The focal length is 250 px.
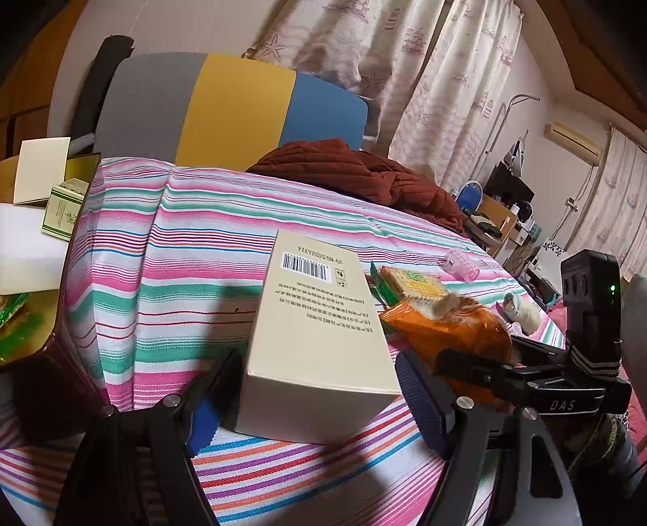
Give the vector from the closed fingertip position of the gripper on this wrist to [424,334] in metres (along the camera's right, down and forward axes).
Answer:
(0.076, 0.002, 0.033)

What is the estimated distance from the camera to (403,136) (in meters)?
1.073

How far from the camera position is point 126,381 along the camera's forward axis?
0.088 metres

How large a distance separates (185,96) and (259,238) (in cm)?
82.3

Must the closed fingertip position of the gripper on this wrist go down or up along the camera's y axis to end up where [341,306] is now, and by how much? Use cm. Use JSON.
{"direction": "up", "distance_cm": 2.5}

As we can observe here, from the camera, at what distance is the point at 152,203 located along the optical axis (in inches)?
8.26

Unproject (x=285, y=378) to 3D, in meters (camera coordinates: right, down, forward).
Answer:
(-0.009, 0.027, 0.067)

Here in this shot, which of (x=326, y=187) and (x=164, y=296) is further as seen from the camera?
(x=326, y=187)

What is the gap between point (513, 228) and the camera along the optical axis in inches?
66.01

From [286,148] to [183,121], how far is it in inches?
19.11

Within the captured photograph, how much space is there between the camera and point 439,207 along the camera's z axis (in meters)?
0.643

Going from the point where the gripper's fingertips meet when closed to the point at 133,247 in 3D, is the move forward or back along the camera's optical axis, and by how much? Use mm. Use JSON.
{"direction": "forward", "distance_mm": 27}

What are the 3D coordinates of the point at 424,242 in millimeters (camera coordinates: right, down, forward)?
(203, -76, 442)

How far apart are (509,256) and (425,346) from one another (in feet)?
8.173

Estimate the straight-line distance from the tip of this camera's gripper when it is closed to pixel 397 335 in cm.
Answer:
8.3

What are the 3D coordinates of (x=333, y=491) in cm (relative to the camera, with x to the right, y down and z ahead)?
(0.6, 8.9, 7.8)

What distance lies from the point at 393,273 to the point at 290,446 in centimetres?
18.5

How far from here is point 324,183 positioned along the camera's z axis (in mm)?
469

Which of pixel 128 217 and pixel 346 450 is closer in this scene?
pixel 346 450

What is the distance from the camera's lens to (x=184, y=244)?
17.7 cm

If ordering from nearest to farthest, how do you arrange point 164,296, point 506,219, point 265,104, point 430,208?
point 164,296 < point 430,208 < point 265,104 < point 506,219

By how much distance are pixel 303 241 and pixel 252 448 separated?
0.106 meters

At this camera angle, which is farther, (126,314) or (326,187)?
(326,187)

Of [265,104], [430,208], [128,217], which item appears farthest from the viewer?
[265,104]

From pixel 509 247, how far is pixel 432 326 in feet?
7.844

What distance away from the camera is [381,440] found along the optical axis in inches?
4.20

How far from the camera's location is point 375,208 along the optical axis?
0.491 m
